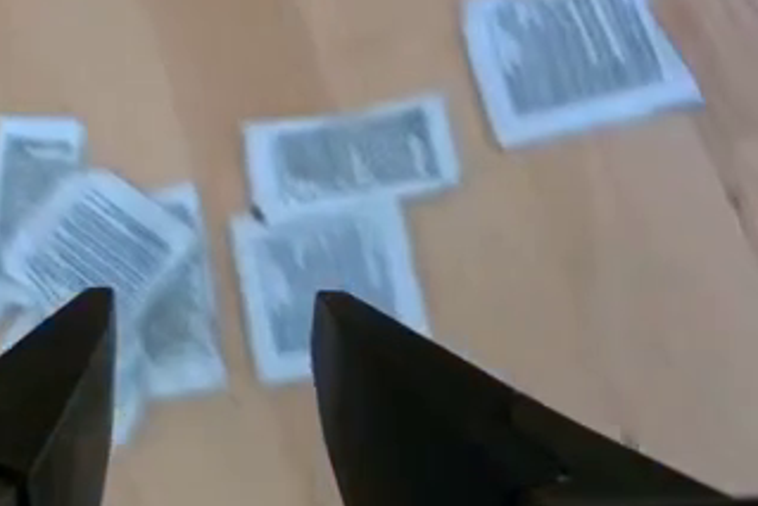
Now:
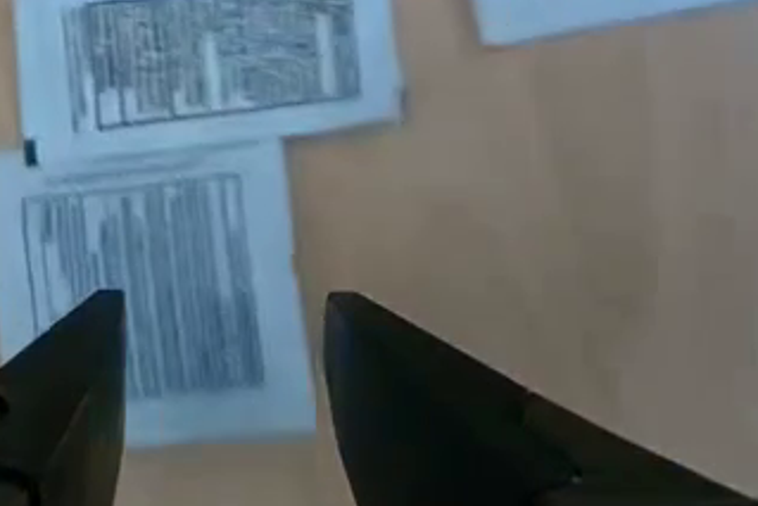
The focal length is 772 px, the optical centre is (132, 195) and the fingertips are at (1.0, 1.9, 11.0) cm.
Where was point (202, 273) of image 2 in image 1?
[362, 276]
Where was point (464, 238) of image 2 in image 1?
[503, 250]
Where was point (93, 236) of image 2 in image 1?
[299, 259]
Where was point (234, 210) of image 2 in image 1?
[376, 240]
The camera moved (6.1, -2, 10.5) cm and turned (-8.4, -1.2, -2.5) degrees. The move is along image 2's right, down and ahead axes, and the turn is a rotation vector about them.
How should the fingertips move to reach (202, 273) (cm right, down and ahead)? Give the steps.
Same point in image 1: (362, 276)
Lens distortion: small
Corrected for the turn = (362, 276) rotated by (8.4, 1.2, 2.5) degrees = (377, 173)
Shift in x = 377 - 202 = 175 px
Pixels from centre = 377 - 132 = 245 px
Depth = (focal length × move right - pixels from centre × move ahead) / shift = (772 × 6.1 - 245 × 10.5) / 175 = (4709.2 - 2572.5) / 175 = 2136.7 / 175 = 12.2 cm
Right of the camera = (x - centre x) × depth / focal length = (202 - 132) × 12.2 / 772 = 1.1 cm
Down from the camera = (y - centre y) × depth / focal length = (273 - 195) × 12.2 / 772 = 1.2 cm
Offset = (right, down, depth) - fingertips = (1.1, 1.2, 12.2) - (1.0, 1.9, 11.0) = (0.1, -0.7, 1.2) cm
Between the fingers? maybe
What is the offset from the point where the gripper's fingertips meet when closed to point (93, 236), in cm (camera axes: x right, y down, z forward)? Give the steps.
Same point in image 1: (299, 259)
Lens distortion: small
Corrected for the turn = (299, 259) rotated by (8.4, 1.2, 2.5) degrees = (315, 153)
Shift in x = 315 - 93 = 222 px
Pixels from centre = 315 - 132 = 183 px
Depth = (focal length × move right - pixels from centre × move ahead) / shift = (772 × 6.1 - 183 × 10.5) / 222 = (4709.2 - 1921.5) / 222 = 2787.7 / 222 = 12.6 cm
Right of the camera = (x - centre x) × depth / focal length = (93 - 132) × 12.6 / 772 = -0.6 cm
Down from the camera = (y - centre y) × depth / focal length = (236 - 195) × 12.6 / 772 = 0.7 cm
Offset = (right, down, depth) - fingertips = (-0.6, 0.7, 12.6) - (1.0, 1.9, 11.0) = (-1.6, -1.2, 1.6) cm
Between the fingers? no
